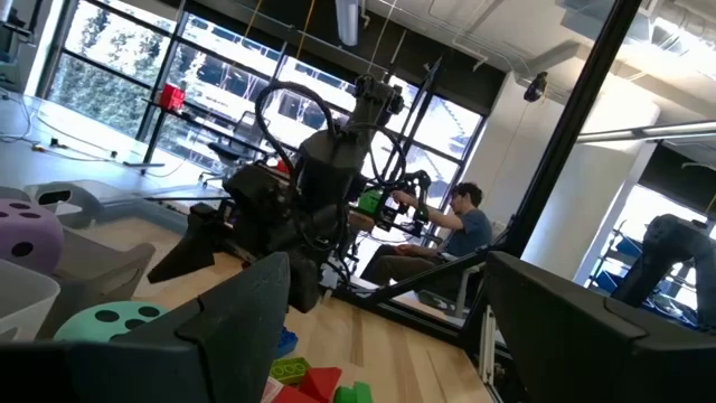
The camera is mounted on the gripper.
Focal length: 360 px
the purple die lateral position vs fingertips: 34 cm to the left
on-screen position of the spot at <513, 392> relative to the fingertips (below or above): below
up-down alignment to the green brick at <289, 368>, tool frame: 27 cm down
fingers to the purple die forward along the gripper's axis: 23 cm
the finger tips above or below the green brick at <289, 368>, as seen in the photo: above
